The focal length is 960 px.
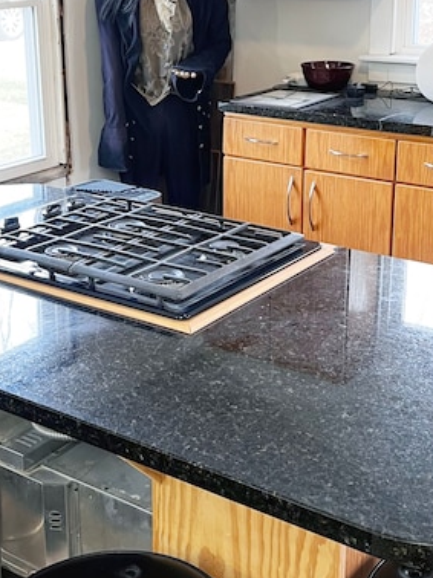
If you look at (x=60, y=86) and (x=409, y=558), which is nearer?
(x=409, y=558)

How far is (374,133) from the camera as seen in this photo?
3.44m

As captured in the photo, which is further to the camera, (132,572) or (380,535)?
(132,572)

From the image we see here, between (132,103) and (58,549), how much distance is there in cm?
233

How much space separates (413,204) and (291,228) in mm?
545

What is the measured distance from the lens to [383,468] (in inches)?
49.3

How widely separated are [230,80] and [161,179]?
27.0 inches

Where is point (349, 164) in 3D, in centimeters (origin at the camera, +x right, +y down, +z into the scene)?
(49, -46, 354)

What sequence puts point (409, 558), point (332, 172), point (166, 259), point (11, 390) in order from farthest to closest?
1. point (332, 172)
2. point (166, 259)
3. point (11, 390)
4. point (409, 558)

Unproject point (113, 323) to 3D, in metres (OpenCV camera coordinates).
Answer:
(-0.18, 0.06, 1.68)

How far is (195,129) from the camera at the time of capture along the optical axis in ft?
13.5

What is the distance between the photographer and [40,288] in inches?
71.4

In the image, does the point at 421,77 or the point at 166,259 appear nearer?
the point at 166,259

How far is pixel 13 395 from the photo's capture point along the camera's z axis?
1427 millimetres

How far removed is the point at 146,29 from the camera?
3856mm

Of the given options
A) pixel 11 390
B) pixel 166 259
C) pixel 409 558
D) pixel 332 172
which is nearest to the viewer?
pixel 409 558

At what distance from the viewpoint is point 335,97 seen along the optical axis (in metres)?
3.89

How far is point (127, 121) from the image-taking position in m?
3.96

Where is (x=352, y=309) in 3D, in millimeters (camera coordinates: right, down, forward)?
(247, 36, 1763)

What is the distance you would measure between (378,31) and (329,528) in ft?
10.5

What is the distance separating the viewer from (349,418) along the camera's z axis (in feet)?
4.51

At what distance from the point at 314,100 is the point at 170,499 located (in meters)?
2.47

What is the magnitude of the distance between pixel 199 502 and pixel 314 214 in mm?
2228
